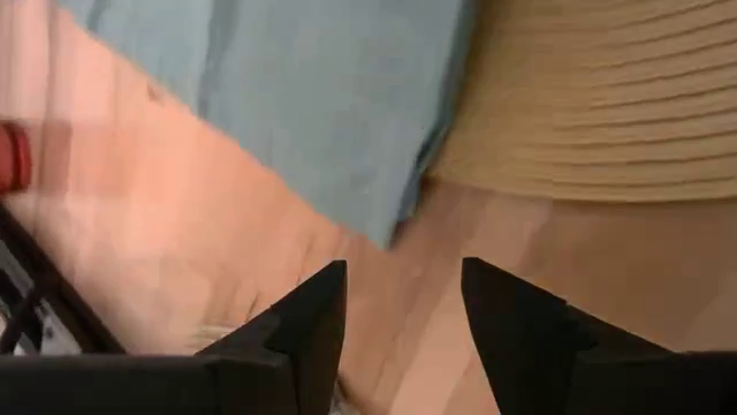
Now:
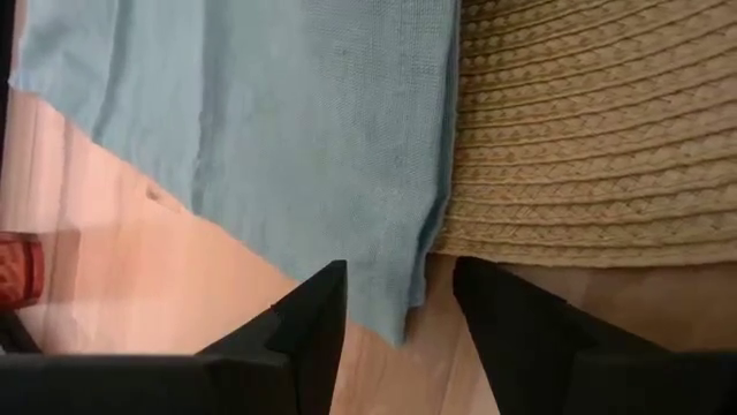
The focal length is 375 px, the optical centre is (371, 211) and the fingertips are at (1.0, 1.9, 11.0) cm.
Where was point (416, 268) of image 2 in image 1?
[408, 192]
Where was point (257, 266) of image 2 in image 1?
[261, 175]
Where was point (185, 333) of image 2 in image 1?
[185, 233]
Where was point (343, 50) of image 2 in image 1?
out of view
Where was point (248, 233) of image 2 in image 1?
[252, 146]
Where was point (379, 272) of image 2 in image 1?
[374, 192]
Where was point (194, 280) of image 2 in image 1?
[196, 182]
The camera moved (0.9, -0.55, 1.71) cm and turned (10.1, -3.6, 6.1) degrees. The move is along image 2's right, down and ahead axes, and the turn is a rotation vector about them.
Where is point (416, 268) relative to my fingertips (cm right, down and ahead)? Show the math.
In image 1: (408, 192)
Lens distortion: small
With the camera's turn undone = (408, 192) rotated by (-10.1, 3.6, -6.1) degrees = (434, 253)
Shift in x = 434 - 416 = 18 px
Pixels from centre = 434 - 371 = 63 px
Depth = (focal length * move right - pixels from centre * move ahead) / shift = (375 * 0.9 - 63 * 1.71) / 18 = (337.5 - 107.73) / 18 = 229.77 / 18 = 12.8 cm
Right of the camera = (x - centre x) * depth / focal length = (416 - 371) * 12.8 / 375 = 1.5 cm
Down from the camera = (y - centre y) * depth / focal length = (268 - 211) * 12.8 / 375 = 1.9 cm
From the fingertips = (right, down, depth) - fingertips = (1.5, 1.9, 12.8) - (1.0, 1.9, 11.0) = (0.5, 0.0, 1.8) cm
Between the fingers? no
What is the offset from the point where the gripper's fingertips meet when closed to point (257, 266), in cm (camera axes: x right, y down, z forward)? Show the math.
In image 1: (261, 175)
Lens distortion: small
With the camera's turn undone = (261, 175) rotated by (-10.1, 3.6, -6.1) degrees = (286, 252)
Shift in x = 286 - 257 = 29 px
Pixels from centre = 286 - 371 = -85 px
Depth = (focal length * move right - pixels from centre * move ahead) / shift = (375 * 0.9 - (-85) * 1.71) / 29 = (337.5 - (-145.35)) / 29 = 482.85 / 29 = 16.7 cm
Right of the camera = (x - centre x) * depth / focal length = (257 - 371) * 16.7 / 375 = -5.1 cm
Down from the camera = (y - centre y) * depth / focal length = (266 - 211) * 16.7 / 375 = 2.4 cm
From the fingertips = (right, down, depth) - fingertips = (-5.1, 2.4, 16.7) - (1.0, 1.9, 11.0) = (-6.1, 0.5, 5.7) cm
Between the fingers? no
